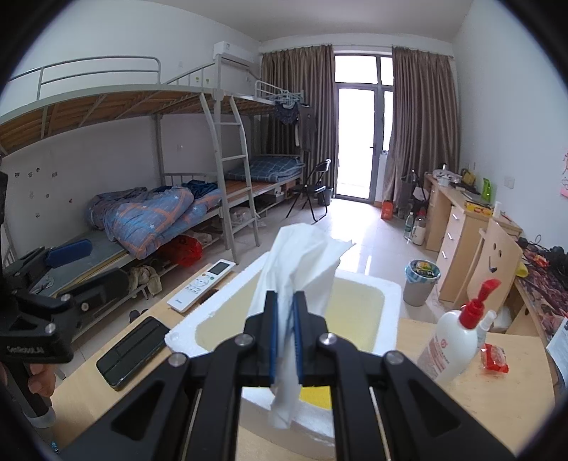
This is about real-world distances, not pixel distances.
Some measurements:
measured distance the spot at pixel (377, 97) to the spot at pixel (217, 208) ... 297 centimetres
measured distance the spot at pixel (351, 151) to the spot at pixel (190, 112) ... 251 centimetres
measured distance the spot at pixel (318, 379) to the spot at pixel (318, 274) ... 7 centimetres
